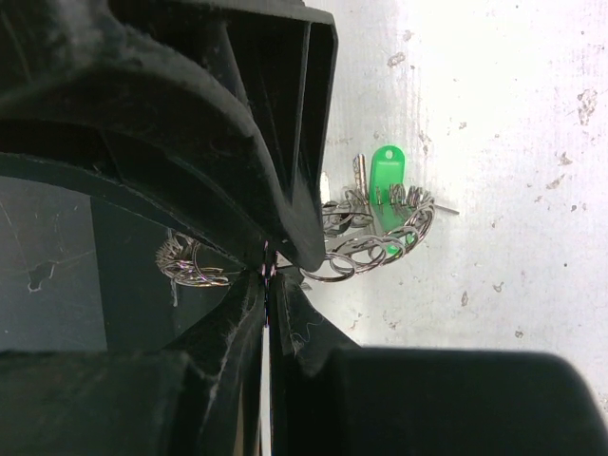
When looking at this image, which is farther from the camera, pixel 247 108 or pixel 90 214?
pixel 90 214

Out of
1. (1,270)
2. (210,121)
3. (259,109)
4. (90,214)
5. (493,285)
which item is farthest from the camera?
(1,270)

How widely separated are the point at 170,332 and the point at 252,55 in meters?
0.289

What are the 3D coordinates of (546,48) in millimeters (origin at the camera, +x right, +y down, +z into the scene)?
(154, -114, 271)

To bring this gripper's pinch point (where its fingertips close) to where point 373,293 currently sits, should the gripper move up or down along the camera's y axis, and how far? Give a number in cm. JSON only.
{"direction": "down", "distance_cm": 3.1}

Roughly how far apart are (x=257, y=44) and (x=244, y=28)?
18 millimetres

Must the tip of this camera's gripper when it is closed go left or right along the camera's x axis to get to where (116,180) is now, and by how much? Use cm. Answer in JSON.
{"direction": "left", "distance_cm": 2.8}

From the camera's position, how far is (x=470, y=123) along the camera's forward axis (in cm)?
28.5

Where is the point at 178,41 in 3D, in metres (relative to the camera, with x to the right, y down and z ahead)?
(-0.020, -0.030, 0.064)

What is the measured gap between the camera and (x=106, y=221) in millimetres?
333

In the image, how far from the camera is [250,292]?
11.5 cm

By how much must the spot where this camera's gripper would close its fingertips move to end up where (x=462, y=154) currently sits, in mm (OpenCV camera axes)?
(121, -68, 140)

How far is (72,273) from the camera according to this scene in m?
0.347

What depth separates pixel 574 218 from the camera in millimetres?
286

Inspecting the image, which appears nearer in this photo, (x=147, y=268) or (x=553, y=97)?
(x=553, y=97)

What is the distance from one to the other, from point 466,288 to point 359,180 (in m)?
0.109

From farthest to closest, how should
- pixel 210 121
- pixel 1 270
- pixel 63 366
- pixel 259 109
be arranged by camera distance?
pixel 1 270, pixel 259 109, pixel 210 121, pixel 63 366

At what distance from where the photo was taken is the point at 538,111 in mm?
278

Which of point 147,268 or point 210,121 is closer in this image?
point 210,121

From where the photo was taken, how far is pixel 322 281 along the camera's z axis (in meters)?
0.317

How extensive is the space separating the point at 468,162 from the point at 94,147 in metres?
0.261

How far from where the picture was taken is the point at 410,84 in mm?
285

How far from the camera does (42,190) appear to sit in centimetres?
33.8

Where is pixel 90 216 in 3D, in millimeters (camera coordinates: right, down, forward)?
(-180, -10, 335)

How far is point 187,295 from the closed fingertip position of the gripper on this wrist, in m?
0.206

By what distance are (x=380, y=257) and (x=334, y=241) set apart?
0.112 ft

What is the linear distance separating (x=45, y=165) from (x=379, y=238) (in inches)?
9.61
